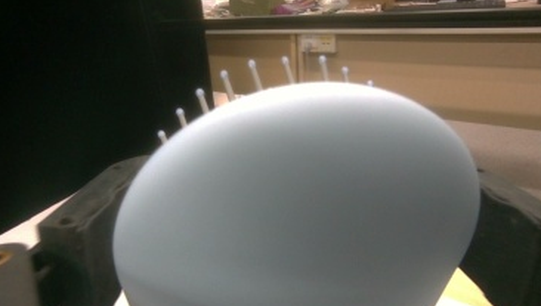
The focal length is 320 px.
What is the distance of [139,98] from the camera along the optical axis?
1319 mm

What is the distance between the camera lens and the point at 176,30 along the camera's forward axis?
4.110 ft

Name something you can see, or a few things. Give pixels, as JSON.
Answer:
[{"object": "brush", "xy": [296, 209]}]

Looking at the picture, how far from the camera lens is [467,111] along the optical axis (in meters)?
1.40

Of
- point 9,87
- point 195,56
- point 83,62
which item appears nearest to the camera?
point 9,87

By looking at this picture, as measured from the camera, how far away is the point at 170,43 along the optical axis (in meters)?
1.29

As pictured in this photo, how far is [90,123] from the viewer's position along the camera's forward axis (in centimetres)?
120.1

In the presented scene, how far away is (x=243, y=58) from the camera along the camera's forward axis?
1.83 meters

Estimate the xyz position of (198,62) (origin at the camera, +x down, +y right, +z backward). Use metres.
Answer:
(-0.367, -0.292, -1.293)

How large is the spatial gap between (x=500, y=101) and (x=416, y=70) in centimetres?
34.4

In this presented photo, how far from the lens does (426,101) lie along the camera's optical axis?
4.828 ft

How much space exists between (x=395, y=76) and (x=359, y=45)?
216mm

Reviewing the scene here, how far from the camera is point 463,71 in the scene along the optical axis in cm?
132.6

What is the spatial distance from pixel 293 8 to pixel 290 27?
2.187 feet

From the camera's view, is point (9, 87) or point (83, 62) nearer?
point (9, 87)

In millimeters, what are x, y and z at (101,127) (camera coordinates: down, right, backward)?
(-99, -663, -1234)

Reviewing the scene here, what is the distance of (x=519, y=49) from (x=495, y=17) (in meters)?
0.56

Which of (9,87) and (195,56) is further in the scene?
(195,56)
